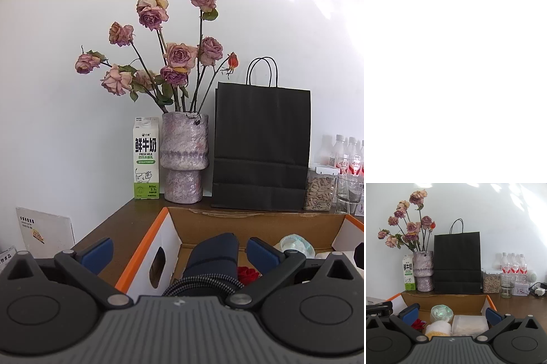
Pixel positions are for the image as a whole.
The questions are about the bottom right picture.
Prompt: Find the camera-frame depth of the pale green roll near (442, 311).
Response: 26.1cm

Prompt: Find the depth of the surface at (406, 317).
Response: 8.7cm

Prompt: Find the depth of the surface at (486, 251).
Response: 61.3cm

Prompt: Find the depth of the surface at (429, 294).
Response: 56.6cm

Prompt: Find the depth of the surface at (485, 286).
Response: 53.9cm

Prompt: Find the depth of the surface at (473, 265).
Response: 52.3cm

